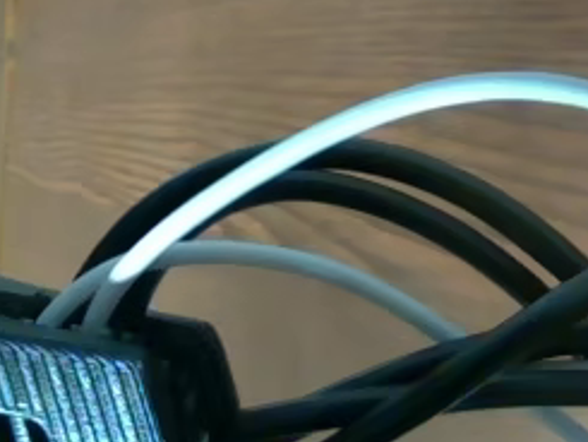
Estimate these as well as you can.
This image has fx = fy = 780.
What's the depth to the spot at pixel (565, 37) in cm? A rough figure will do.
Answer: 31 centimetres
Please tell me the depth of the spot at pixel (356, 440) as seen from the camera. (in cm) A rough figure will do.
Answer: 9 centimetres
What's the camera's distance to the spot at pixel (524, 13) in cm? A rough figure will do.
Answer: 32 centimetres
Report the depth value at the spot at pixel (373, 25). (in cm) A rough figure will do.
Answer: 39 centimetres
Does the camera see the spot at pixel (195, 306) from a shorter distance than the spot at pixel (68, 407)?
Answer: no
